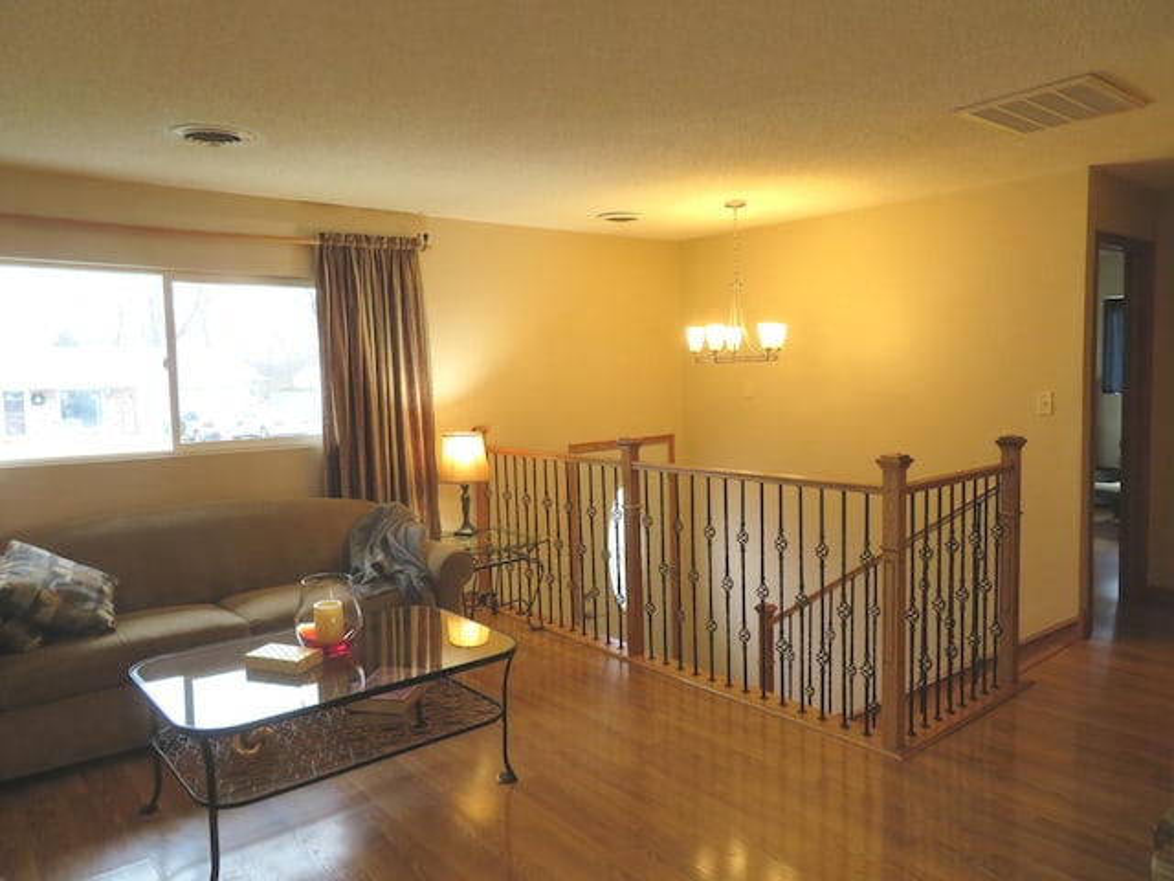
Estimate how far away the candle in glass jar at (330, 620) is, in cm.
286.9
